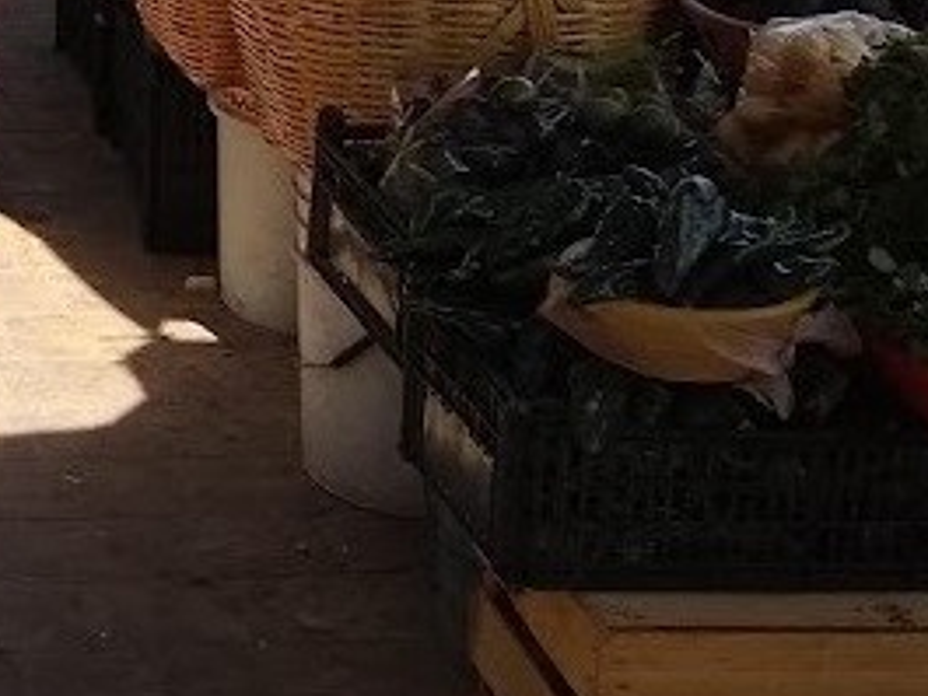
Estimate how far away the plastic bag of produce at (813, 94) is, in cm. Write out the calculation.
Opposite edges: (852, 12), (739, 159)
Physical span: about 22.4 cm
Span in pixels = sqrt((852 - 739)^2 + (159 - 12)^2) = 185 px
Focal length: about 2820 px
Distance = focal length * physical span / span in pixels = 2820 * 22.4 / 185 = 341.4 cm
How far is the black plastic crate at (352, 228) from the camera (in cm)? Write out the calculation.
Opposite edges: (360, 121), (377, 344)
Physical span: about 30.0 cm
Span in pixels = sqrt((377 - 360)^2 + (344 - 121)^2) = 224 px
Distance = focal length * physical span / span in pixels = 2820 * 30.0 / 224 = 377.7 cm
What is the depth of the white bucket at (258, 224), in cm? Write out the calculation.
Opposite edges: (256, 126), (256, 327)
Physical span: about 34.4 cm
Span in pixels = 327 - 126 = 201 px
Distance = focal length * physical span / span in pixels = 2820 * 34.4 / 201 = 482.6 cm
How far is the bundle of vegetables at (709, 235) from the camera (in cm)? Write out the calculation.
Opposite edges: (562, 253), (828, 279)
Physical span: about 28.7 cm
Span in pixels = sqrt((828 - 562)^2 + (279 - 253)^2) = 267 px
Distance = focal length * physical span / span in pixels = 2820 * 28.7 / 267 = 303.1 cm
